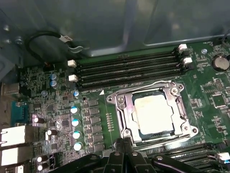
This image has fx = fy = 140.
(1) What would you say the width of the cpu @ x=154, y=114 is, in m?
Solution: The real width of the cpu @ x=154, y=114 is roughly 0.045 m.
